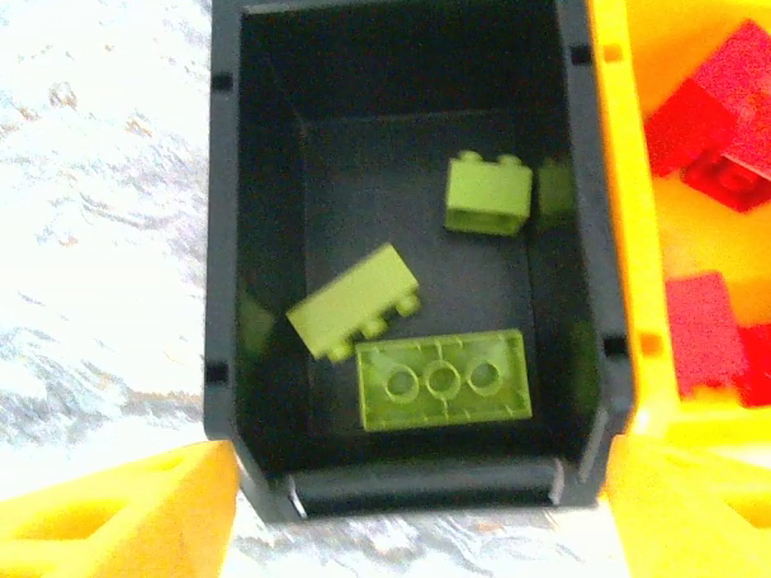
Query: If the small lime green brick at x=488, y=195 stays put and the small lime green lego at x=348, y=307 is nudged so they separate, which way is the small lime green lego at x=348, y=307 nudged, left or right, as the camera sees it?
1. right
2. left
Result: 2. left
Query: If the small lime green lego at x=348, y=307 were moved to the other side of the small lime green brick at x=488, y=195, which way would it travel in the picture, right or left?
1. left
2. right
Result: 2. right
